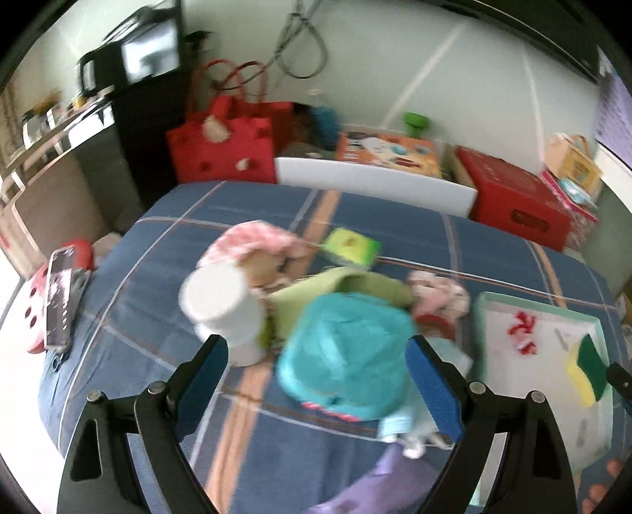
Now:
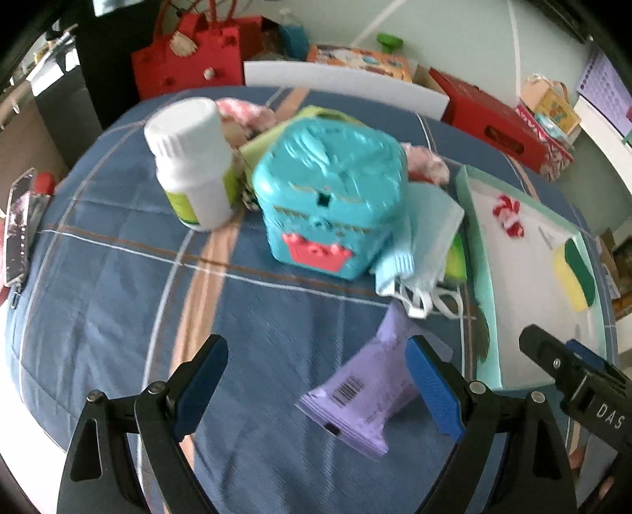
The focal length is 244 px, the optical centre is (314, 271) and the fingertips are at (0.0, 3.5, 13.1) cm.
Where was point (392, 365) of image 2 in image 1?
[382, 494]
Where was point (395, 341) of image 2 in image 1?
[390, 475]
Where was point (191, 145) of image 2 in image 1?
[226, 322]
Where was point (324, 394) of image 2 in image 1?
[328, 507]
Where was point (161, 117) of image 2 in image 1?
[197, 290]
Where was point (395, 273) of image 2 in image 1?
[395, 432]
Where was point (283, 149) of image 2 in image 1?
[305, 343]
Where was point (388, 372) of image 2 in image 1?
[378, 498]
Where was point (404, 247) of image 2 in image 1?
[405, 411]
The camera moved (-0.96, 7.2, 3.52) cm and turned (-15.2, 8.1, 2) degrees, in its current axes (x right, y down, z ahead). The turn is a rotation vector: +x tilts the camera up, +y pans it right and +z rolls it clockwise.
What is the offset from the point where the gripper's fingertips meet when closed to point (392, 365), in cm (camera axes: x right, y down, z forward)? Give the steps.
Same point in image 1: (382, 494)
Lens distortion: too large to triangulate
Estimated depth ≈ 12.7 cm
Right of the camera ≈ 4.4 cm
Down from the camera ≈ 5.3 cm
Offset = (right, down, depth) - fingertips = (4.4, 5.3, 12.7) - (0.0, 3.5, 13.1) = (4.4, 1.8, -0.4) cm
If I closed now, would that point be between the fingertips? maybe
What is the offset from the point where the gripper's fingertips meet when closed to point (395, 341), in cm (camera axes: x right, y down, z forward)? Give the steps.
Same point in image 1: (390, 475)
Lens distortion: too large to triangulate
Estimated depth ≈ 13.6 cm
Right of the camera ≈ 4.8 cm
Down from the camera ≈ 4.1 cm
Offset = (right, down, depth) - fingertips = (4.8, 4.1, 13.6) - (0.0, 3.5, 13.1) = (4.8, 0.6, 0.5) cm
If I closed now, would that point be between the fingertips? maybe
